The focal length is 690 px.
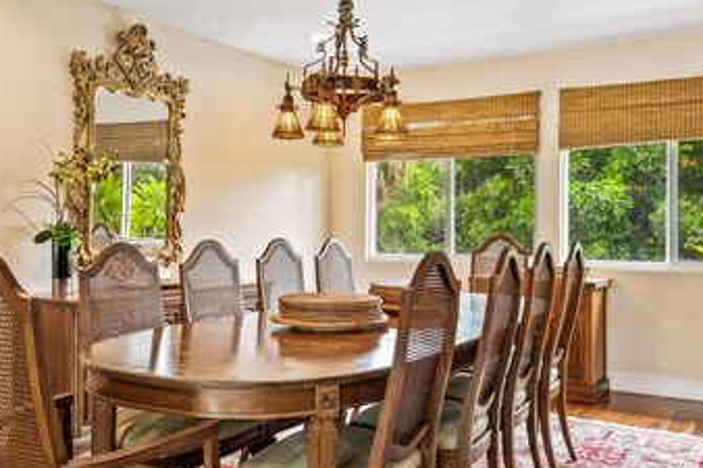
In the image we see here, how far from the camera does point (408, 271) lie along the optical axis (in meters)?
5.83

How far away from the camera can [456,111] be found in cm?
547

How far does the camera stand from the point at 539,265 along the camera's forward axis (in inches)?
113

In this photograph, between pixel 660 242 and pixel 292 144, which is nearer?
pixel 660 242

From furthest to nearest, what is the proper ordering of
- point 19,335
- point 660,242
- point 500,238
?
point 660,242
point 500,238
point 19,335

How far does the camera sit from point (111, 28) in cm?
418

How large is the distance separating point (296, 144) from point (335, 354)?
3803mm

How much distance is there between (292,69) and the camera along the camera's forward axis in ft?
19.0

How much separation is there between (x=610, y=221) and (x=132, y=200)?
3.33 m

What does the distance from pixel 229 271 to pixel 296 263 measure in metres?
0.44

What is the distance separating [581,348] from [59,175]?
11.2ft

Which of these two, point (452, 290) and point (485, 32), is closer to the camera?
point (452, 290)

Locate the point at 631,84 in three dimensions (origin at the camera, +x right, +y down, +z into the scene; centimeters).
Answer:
(195, -105, 478)

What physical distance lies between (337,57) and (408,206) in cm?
326

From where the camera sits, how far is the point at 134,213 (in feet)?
14.1

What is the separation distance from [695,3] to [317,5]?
221cm

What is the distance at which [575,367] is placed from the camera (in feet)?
15.1

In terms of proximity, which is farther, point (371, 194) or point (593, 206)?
point (371, 194)

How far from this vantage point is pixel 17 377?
1.46 metres

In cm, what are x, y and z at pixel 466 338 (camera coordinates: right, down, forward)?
(40, 36, 240)

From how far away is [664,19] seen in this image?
429 cm

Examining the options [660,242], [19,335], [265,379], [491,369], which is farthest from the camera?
[660,242]

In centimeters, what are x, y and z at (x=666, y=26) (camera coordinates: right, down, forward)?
(204, -135, 443)
